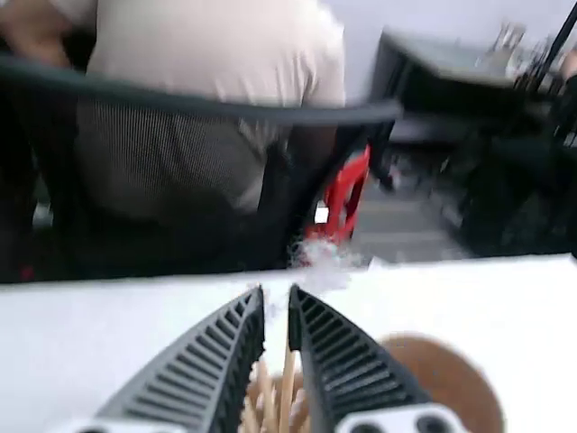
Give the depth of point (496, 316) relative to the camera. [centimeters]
It's about 51.6 cm away.
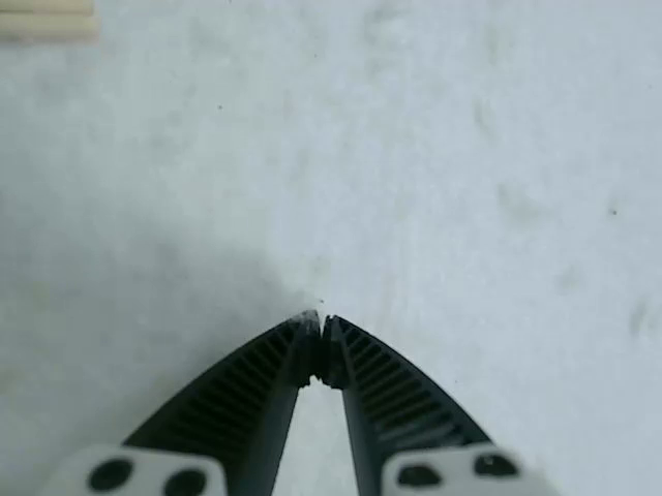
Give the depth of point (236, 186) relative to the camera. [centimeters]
It's about 13.3 cm away.
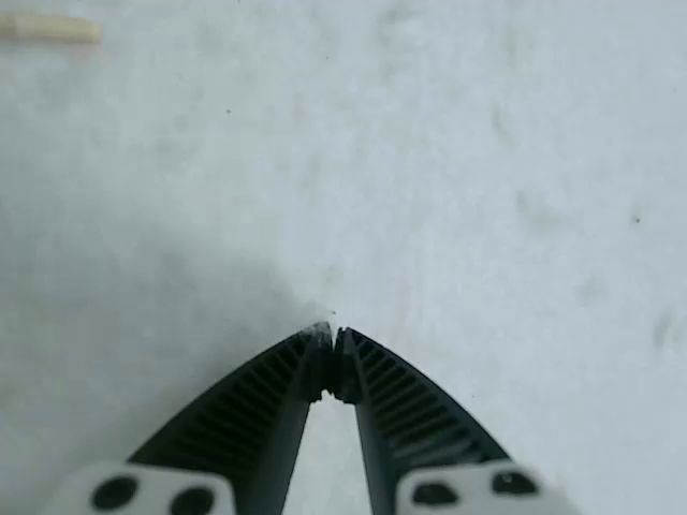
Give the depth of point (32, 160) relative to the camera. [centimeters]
It's about 11.8 cm away.
